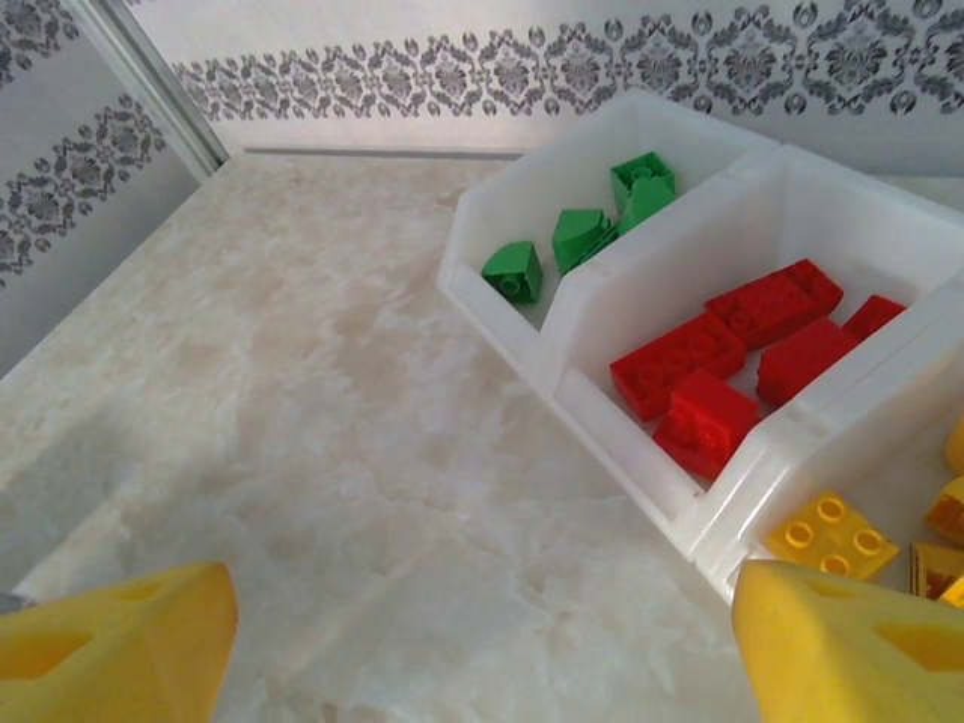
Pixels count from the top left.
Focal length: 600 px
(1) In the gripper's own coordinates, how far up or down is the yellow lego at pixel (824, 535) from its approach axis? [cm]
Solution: In gripper coordinates, the vertical correction needed to align with the yellow lego at pixel (824, 535) is 8.2 cm down.
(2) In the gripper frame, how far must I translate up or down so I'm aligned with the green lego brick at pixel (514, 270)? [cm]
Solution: The gripper's vertical error to the green lego brick at pixel (514, 270), expressed in its own frame, is 3.7 cm down.
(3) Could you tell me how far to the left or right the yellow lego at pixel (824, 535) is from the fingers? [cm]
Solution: Centering the tool tip on the yellow lego at pixel (824, 535) calls for a sideways translation of 13.0 cm right.
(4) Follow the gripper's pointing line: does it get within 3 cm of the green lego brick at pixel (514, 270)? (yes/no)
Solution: no
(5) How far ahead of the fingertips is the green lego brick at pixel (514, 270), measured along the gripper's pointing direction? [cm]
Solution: The forward distance from the fingertips along the gripper's pointing direction to the green lego brick at pixel (514, 270) is 30.2 cm.
